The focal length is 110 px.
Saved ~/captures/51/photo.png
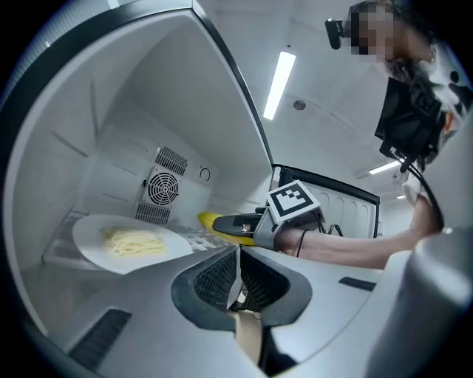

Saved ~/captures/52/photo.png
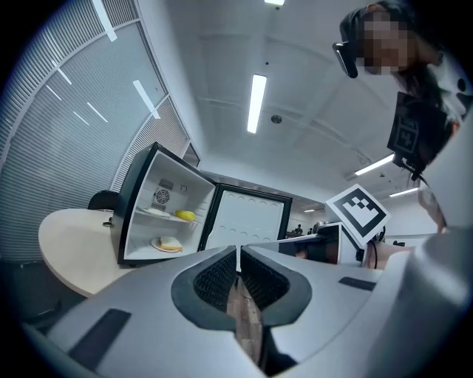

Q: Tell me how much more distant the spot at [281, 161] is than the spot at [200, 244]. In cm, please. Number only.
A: 230.9
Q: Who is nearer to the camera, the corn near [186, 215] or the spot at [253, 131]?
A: corn near [186, 215]
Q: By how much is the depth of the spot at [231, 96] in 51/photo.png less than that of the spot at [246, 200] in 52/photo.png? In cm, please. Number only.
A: 46.7
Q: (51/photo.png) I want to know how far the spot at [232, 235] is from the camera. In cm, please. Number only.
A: 19.0
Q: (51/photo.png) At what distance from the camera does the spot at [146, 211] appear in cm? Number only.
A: 22.1
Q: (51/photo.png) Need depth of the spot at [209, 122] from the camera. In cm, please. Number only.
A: 19.3
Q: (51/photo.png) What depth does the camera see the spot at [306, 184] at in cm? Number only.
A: 30.4
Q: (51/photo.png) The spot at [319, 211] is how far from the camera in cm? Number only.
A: 13.6
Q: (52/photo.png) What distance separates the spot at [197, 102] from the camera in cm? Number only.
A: 201.4
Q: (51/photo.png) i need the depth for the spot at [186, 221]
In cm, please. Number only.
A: 33.0
